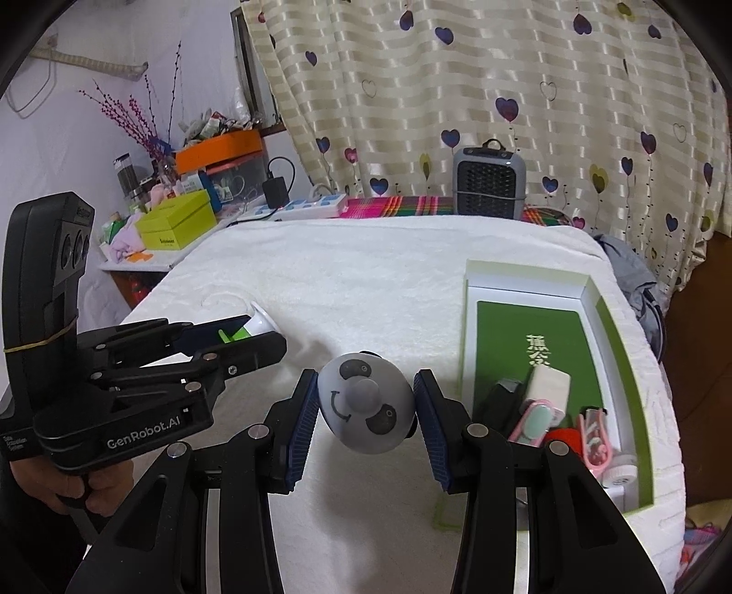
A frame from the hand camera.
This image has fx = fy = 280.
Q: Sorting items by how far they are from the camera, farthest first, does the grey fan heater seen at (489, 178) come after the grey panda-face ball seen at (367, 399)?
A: no
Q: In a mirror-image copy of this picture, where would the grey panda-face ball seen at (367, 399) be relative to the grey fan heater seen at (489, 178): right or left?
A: right
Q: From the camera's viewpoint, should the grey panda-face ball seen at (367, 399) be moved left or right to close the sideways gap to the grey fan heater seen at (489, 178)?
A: right
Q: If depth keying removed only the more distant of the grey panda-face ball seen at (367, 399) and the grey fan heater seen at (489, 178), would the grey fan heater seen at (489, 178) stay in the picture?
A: no
